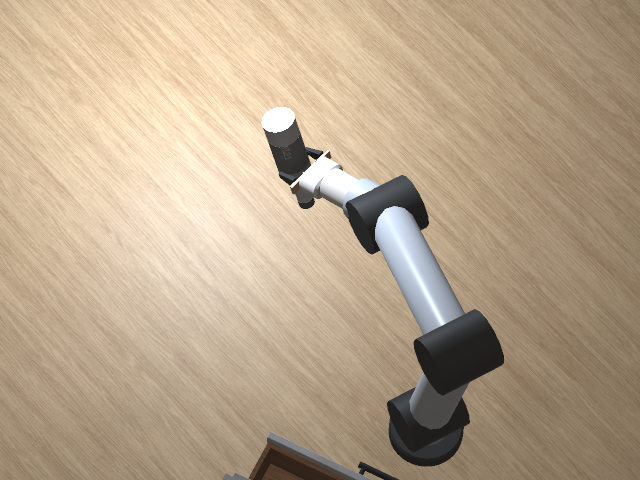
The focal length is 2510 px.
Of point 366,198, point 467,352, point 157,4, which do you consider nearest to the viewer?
point 467,352

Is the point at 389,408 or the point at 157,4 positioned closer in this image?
the point at 389,408

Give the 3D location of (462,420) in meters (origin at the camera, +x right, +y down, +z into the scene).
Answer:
(0.251, 0.318, 4.413)

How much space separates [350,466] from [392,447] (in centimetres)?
8.4

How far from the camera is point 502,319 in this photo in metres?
4.623

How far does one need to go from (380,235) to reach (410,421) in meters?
0.336

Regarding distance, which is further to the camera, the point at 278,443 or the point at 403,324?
the point at 403,324

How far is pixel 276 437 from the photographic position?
4.086m

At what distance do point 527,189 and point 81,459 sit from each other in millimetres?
987

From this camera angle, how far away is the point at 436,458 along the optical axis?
14.653ft

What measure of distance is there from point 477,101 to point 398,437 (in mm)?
727

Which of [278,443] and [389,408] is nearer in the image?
[278,443]

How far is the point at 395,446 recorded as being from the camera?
14.710 ft

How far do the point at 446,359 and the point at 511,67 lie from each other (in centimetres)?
101.2

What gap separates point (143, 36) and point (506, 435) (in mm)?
1072

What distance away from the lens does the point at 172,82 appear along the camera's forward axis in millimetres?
4834

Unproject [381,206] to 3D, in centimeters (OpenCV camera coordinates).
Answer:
(10.7, -5.8, 434.4)

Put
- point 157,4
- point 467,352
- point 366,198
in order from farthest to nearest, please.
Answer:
1. point 157,4
2. point 366,198
3. point 467,352

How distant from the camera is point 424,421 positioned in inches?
171.41

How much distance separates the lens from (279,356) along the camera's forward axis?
4.585 meters

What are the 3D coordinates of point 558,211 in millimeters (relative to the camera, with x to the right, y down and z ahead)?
(449, -54, 4723)

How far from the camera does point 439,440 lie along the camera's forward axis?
14.668 ft

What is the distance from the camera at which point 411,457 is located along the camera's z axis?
175.92 inches
